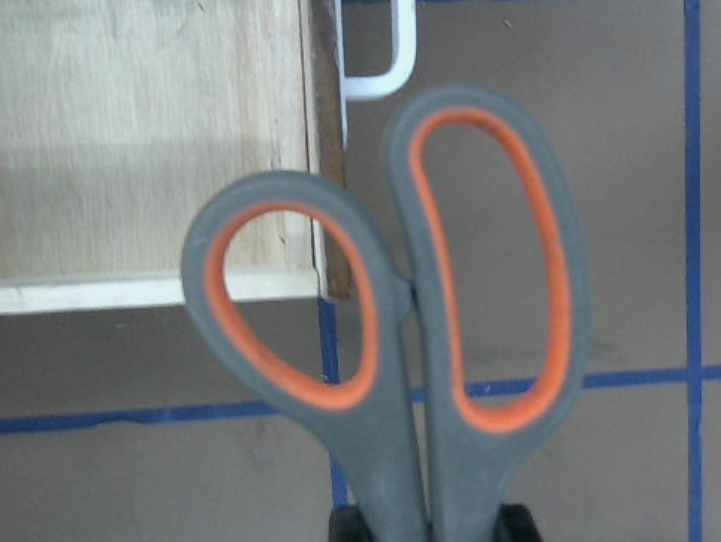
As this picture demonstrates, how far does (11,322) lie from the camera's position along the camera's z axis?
425 mm

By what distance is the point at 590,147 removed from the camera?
0.43 m

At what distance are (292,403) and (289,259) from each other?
0.446 ft

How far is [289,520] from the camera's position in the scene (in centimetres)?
44.7

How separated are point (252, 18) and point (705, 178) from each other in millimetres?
303

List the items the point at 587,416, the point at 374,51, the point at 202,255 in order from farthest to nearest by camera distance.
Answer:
1. the point at 587,416
2. the point at 374,51
3. the point at 202,255

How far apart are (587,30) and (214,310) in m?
0.36

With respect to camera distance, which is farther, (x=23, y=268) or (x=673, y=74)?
(x=673, y=74)

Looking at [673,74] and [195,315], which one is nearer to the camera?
[195,315]

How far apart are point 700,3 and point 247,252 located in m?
0.33

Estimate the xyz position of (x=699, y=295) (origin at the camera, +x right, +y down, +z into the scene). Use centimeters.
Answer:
(22.1, 1.6, 44.8)

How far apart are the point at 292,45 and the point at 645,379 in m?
0.31

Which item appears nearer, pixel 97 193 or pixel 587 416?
pixel 97 193

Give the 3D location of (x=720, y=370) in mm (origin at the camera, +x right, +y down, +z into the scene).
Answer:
(239, 66, 454)

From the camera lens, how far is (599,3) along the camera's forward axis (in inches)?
16.72

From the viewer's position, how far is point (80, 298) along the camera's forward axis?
258mm

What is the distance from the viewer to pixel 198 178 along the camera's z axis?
0.31m

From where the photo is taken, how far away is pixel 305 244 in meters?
0.29

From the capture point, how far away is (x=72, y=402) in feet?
1.42

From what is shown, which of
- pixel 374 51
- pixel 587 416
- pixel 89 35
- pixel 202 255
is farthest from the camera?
pixel 587 416

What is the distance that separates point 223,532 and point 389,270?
1.174 feet

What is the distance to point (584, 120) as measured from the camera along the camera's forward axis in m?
0.43

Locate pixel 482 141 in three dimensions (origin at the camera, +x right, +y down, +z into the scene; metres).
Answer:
(0.075, -0.080, 0.430)
